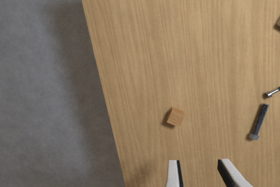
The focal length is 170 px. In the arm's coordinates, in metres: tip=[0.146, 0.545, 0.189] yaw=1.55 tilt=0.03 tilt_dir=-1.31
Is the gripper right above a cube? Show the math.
Cube: pixel (175, 117)
Going straight down, the gripper lands at: (183, 113)
Error right in the picture: about -0.015 m
Error up in the picture: about 0.001 m
Picture right, in the arm's axes = (cos(yaw), sin(yaw)) = (cos(1.55), sin(1.55)) = (0.021, 1.000)
Picture up, in the arm's axes = (-sin(yaw), cos(yaw)) = (-1.000, 0.021)
Move = error right * picture right + error up * picture up = -0.015 * (0.021, 1.000) + 0.001 * (-1.000, 0.021) = (-0.001, -0.015) m
New position = tip + move = (0.146, 0.545) + (-0.001, -0.015) = (0.145, 0.530) m
Distance to move = sqrt((-0.001)^2 + (-0.015)^2) = 0.015 m
Lined up (within 0.02 m)? 0.015 < 0.02, so yes
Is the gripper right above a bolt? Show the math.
Bolt: pixel (259, 123)
Going straight down, the gripper lands at: (183, 113)
Error right in the picture: about 0.129 m
Error up in the picture: about -0.015 m
Picture right, in the arm's axes = (cos(yaw), sin(yaw)) = (cos(1.55), sin(1.55)) = (0.021, 1.000)
Picture up, in the arm's axes = (-sin(yaw), cos(yaw)) = (-1.000, 0.021)
Move = error right * picture right + error up * picture up = 0.129 * (0.021, 1.000) + (-0.015) * (-1.000, 0.021) = (0.018, 0.129) m
New position = tip + move = (0.146, 0.545) + (0.018, 0.129) = (0.164, 0.674) m
Distance to move = sqrt(0.018^2 + 0.129^2) = 0.130 m
Lined up (within 0.02 m)? 0.130 >= 0.02, so no
